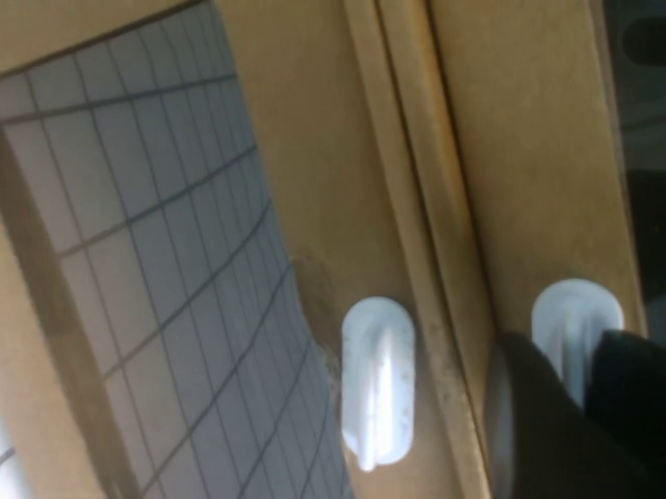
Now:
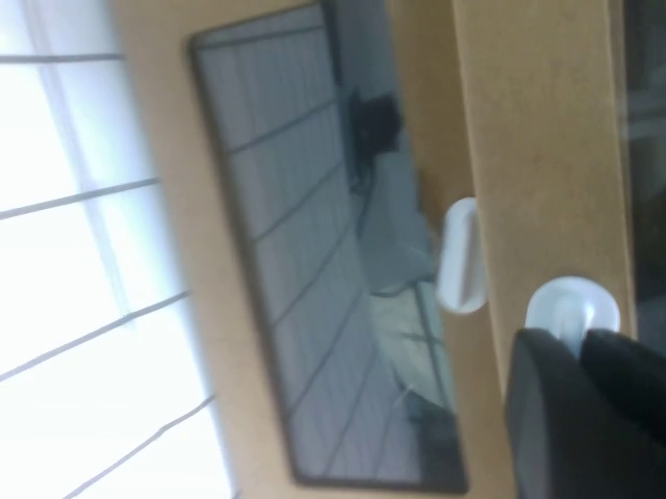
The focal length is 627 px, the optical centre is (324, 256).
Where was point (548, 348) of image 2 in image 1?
on the gripper
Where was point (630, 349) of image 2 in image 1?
on the gripper
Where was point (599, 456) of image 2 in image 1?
on the gripper
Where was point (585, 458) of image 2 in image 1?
on the gripper
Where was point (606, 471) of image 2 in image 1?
on the gripper
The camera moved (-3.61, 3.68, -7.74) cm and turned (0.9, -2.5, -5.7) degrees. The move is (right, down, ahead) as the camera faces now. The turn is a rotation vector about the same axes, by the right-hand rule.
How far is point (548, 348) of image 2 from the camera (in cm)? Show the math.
Match in image 1: it moves with the camera, so can't triangulate
Depth ~ 9.6 cm
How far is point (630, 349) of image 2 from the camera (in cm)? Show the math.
Match in image 1: it moves with the camera, so can't triangulate
Depth ~ 9.7 cm
